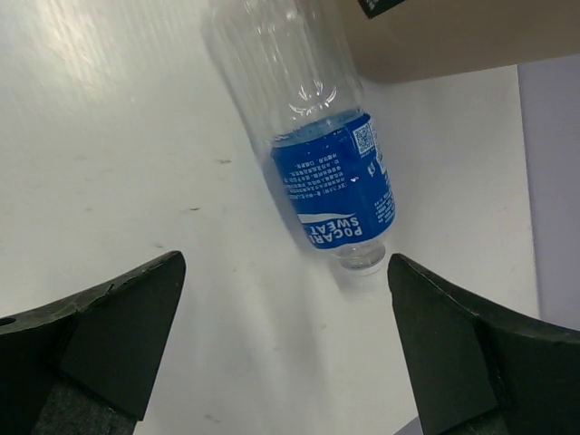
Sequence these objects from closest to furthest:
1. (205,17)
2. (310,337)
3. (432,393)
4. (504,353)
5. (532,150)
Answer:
(504,353)
(432,393)
(205,17)
(310,337)
(532,150)

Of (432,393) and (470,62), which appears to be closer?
(432,393)

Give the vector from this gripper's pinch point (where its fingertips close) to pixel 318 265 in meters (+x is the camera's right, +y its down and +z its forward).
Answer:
(0.021, 0.019, 0.120)

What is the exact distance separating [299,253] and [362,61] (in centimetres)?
13.6

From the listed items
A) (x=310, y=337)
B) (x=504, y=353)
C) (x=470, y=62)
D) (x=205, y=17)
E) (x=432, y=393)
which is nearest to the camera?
(x=504, y=353)

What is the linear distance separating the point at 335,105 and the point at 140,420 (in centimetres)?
21.7

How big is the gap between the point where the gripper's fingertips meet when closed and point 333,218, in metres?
0.068

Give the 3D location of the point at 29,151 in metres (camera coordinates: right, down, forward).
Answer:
(-0.140, -0.033, 0.183)

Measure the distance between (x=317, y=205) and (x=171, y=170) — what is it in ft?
0.297

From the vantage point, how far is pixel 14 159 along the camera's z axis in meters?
0.181

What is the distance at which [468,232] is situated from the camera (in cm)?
33.8

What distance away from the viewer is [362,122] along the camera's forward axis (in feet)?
0.642

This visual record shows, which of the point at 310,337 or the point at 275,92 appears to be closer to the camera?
the point at 275,92

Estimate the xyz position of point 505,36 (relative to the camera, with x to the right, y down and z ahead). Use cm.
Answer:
(8.7, -7.5, 14.8)

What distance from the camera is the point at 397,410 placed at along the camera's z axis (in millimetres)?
329

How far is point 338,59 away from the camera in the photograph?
0.233 meters

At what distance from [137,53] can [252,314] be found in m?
0.179

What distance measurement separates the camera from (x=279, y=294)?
25.8 centimetres

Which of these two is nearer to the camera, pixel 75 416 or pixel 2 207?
pixel 75 416

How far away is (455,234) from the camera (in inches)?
12.99

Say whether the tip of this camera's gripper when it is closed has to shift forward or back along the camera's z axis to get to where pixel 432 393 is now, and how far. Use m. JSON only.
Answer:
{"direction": "back", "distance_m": 0.050}

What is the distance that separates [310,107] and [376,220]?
94 millimetres

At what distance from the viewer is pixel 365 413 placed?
0.312 meters

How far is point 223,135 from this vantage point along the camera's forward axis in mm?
225

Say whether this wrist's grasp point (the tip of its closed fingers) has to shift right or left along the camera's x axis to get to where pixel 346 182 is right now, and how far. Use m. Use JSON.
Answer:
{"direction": "right", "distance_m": 0.033}

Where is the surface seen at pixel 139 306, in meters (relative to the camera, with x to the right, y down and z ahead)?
(-0.049, 0.028, 0.109)

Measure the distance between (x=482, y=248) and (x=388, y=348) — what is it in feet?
0.453
